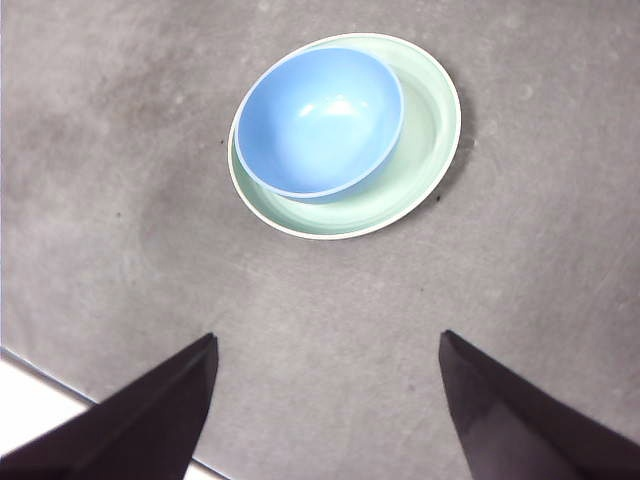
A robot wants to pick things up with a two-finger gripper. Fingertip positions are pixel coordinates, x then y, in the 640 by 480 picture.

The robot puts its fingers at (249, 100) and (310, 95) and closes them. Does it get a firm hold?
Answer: No

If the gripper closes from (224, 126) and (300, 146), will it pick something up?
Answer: Yes

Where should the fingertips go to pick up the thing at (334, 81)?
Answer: [[240, 175], [289, 151]]

